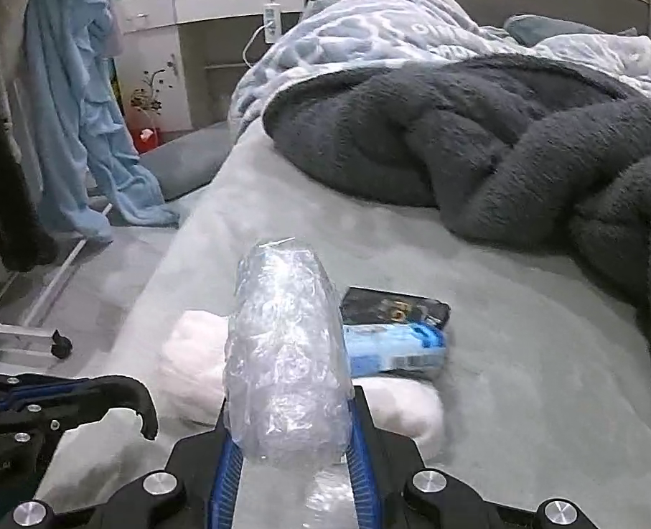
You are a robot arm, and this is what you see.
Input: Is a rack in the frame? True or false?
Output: True.
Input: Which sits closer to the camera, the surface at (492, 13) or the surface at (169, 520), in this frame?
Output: The surface at (169, 520).
